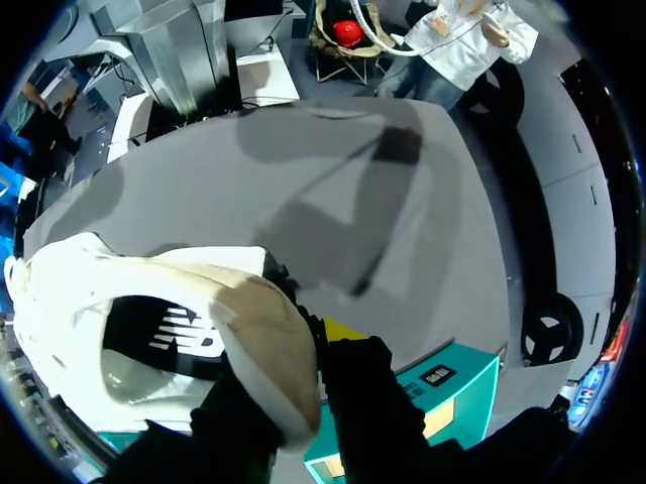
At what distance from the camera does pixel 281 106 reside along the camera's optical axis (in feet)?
1.299

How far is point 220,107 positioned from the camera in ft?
2.205

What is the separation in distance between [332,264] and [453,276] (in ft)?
0.933

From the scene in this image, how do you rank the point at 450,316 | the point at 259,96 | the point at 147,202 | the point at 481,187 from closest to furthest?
the point at 147,202 → the point at 450,316 → the point at 481,187 → the point at 259,96

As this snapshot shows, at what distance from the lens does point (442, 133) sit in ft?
1.527

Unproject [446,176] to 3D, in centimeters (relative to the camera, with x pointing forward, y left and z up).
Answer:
(43.8, -32.5, 15.7)

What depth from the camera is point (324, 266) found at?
14.11 inches

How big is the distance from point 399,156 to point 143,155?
57.3 centimetres

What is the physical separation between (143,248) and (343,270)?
37.9 centimetres

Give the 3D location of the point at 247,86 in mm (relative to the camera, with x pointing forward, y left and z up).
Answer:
(643, 263, 603)

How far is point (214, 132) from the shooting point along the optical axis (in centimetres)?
36.4

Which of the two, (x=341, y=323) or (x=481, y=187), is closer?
(x=341, y=323)

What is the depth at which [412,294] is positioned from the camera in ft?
1.233

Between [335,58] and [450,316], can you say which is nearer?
[450,316]

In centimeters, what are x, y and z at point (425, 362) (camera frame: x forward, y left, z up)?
(34.2, -22.6, -25.1)

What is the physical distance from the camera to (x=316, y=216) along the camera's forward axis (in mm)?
370

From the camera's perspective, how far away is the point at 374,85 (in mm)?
1455

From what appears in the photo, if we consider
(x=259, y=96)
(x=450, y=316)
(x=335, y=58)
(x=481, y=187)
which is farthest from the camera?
(x=335, y=58)

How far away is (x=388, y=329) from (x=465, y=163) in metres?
0.491

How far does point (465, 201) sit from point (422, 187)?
150mm

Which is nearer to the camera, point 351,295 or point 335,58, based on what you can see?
point 351,295

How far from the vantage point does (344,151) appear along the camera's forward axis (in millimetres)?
400

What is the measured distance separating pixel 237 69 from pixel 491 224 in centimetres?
110.2
